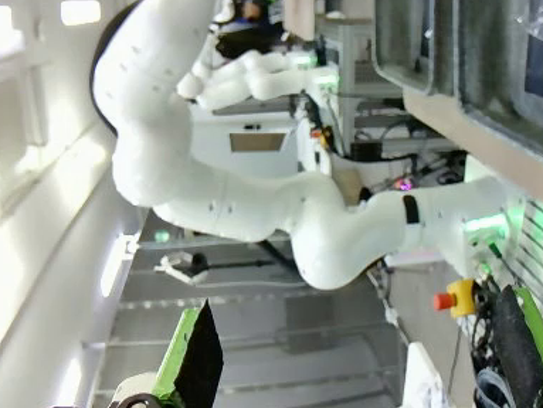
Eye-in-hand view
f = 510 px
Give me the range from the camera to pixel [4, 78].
276 cm.
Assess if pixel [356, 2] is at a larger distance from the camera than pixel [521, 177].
Yes.
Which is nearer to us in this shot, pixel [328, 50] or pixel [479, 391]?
Pixel [479, 391].
